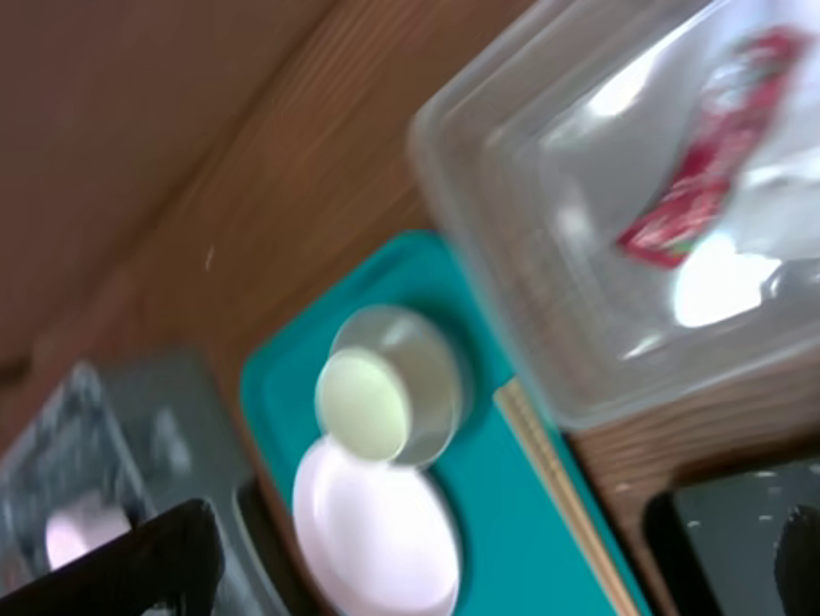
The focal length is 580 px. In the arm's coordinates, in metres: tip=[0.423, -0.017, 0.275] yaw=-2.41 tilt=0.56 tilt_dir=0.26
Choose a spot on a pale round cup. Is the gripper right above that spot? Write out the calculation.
Pale round cup: pixel (391, 387)
Where the gripper would land: (735, 304)
Gap right in the picture ≈ -0.185 m
Gap up in the picture ≈ -0.055 m
Picture right, in the arm's axes = (cos(yaw), sin(yaw)) = (cos(-2.41), sin(-2.41)) = (-0.744, -0.668)
Picture up, in the arm's axes = (-sin(yaw), cos(yaw)) = (0.668, -0.744)
Move = gap right * picture right + gap up * picture up = -0.185 * (-0.744, -0.668) + (-0.055) * (0.668, -0.744) = (0.101, 0.165) m
Target = tip + move = (0.423, -0.017) + (0.101, 0.165) = (0.524, 0.148) m
Distance to move = sqrt(0.101^2 + 0.165^2) = 0.193 m
Lined up (within 0.02 m)? 0.193 >= 0.02, so no
